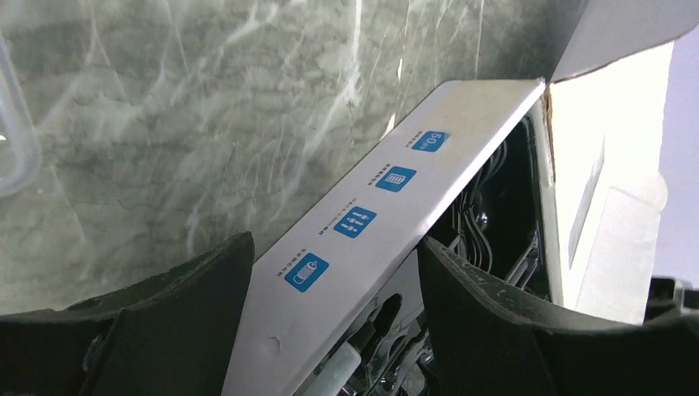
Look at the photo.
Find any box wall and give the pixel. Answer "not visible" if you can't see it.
(387, 194)
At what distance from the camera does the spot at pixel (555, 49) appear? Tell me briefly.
31.2 centimetres or so.
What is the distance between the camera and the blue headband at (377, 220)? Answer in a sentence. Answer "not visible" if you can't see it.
not visible
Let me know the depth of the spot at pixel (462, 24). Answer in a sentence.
I'd estimate 22.2 centimetres.
